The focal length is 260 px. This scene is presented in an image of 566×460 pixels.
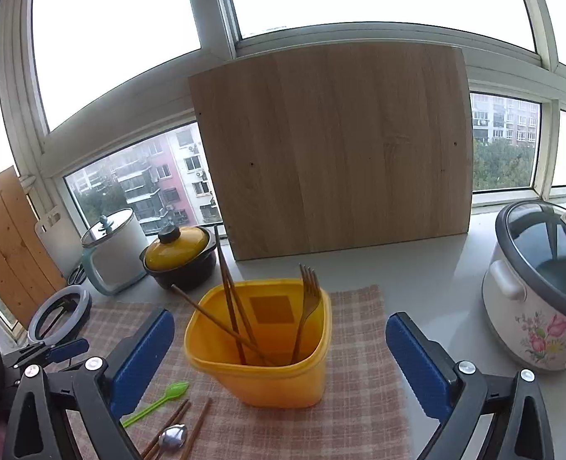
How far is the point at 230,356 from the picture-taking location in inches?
11.69

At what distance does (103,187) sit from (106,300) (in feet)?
1.195

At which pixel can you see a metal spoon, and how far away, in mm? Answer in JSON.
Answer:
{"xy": [172, 436], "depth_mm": 237}

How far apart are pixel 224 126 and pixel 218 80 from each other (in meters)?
0.093

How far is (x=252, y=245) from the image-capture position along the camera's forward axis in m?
0.554

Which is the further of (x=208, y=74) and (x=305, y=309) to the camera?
(x=208, y=74)

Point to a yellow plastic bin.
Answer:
(266, 347)

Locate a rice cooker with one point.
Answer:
(550,287)

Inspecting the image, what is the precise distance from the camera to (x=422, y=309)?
358 millimetres

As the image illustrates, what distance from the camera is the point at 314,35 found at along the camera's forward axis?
412 millimetres

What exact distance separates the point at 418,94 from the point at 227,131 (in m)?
0.371

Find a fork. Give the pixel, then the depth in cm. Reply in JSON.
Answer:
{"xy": [307, 300], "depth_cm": 27.0}

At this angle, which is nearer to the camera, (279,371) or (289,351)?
(279,371)

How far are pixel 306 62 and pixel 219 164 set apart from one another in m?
0.256

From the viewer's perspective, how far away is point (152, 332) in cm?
8.5

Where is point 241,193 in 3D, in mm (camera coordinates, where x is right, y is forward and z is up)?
(-83, 504, 72)

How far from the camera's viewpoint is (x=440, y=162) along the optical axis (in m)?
0.431

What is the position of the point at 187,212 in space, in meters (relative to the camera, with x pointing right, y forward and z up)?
(-0.271, 0.694, 0.049)

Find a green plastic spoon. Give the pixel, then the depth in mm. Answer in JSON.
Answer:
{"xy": [157, 400], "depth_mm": 292}

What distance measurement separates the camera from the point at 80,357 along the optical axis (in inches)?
14.35

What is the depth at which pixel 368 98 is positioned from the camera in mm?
400

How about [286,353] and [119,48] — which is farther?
[119,48]
